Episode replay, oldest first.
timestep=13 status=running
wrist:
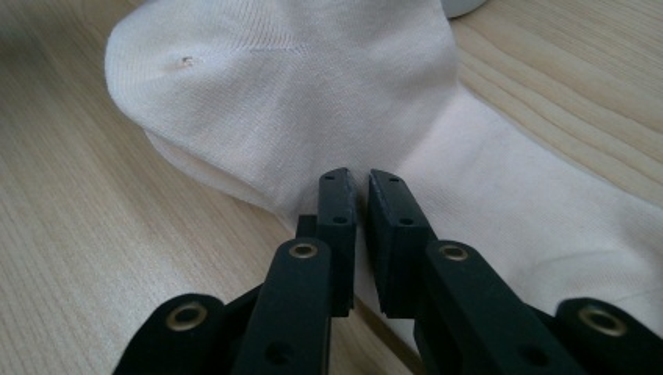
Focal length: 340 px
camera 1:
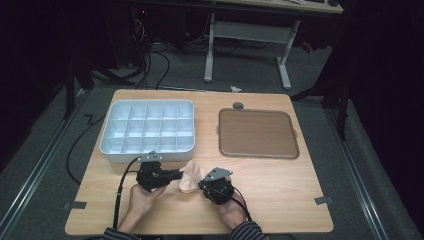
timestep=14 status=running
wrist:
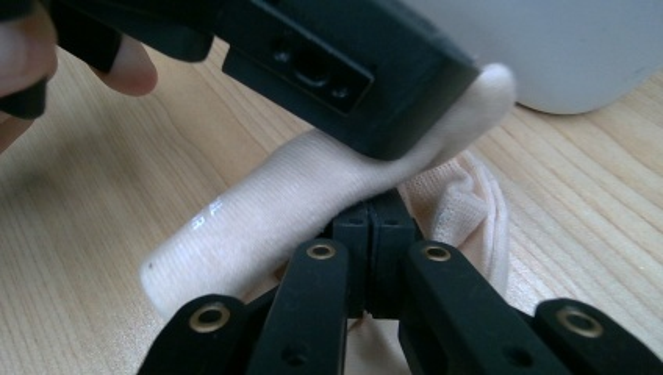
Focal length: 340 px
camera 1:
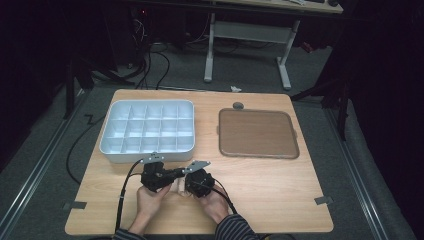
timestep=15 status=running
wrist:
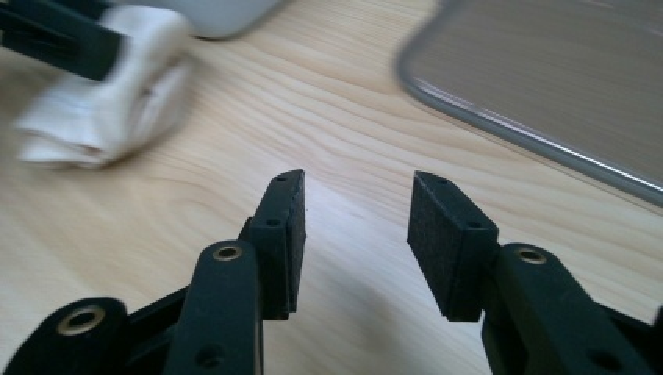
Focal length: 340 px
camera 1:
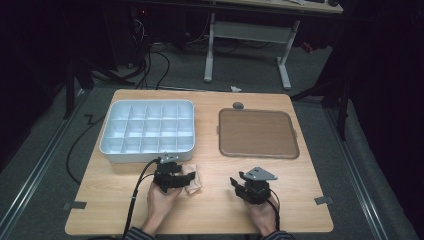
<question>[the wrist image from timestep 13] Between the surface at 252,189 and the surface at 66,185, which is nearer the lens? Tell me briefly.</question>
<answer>The surface at 252,189 sits closer.</answer>
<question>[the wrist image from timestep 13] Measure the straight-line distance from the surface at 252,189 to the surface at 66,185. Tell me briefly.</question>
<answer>Straight line: 7.8 cm.</answer>
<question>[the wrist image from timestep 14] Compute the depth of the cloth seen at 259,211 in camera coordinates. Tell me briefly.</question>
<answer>About 7.5 cm from the camera.</answer>
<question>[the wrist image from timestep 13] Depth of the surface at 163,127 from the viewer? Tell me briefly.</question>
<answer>Looks like 8.7 cm.</answer>
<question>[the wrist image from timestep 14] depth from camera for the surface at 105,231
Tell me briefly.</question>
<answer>I'd say 12.2 cm.</answer>
